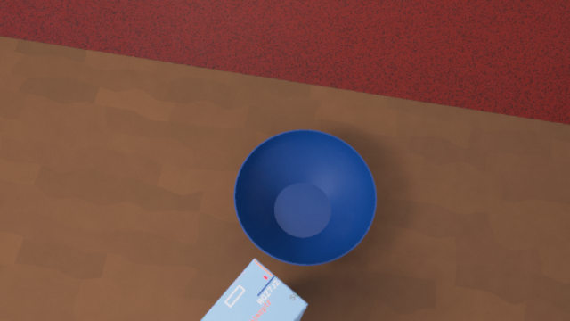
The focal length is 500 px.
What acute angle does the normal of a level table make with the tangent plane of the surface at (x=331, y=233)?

About 46°.

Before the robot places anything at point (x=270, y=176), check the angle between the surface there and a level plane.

About 47°.

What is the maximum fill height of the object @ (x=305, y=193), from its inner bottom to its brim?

About 47 millimeters.

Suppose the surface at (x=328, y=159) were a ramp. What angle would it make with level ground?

About 53°.

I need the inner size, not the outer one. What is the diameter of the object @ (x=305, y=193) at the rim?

About 121 millimeters.

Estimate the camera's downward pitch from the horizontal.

About 68°.

